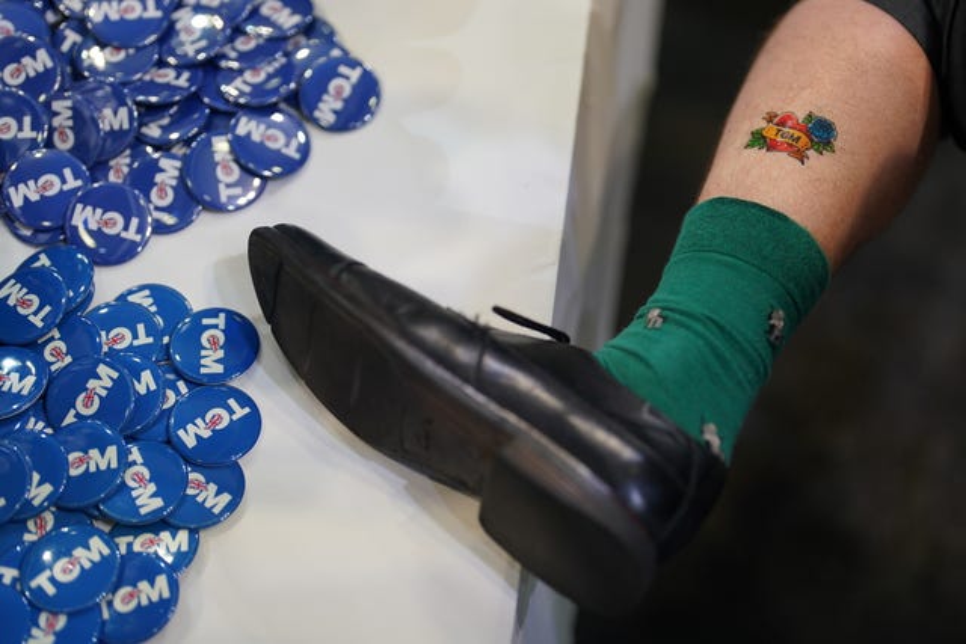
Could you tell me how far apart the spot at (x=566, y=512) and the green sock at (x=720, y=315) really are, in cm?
About 16.1 cm
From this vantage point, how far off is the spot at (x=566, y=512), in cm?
About 84.4 cm
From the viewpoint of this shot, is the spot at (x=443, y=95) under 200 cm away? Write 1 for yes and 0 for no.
1
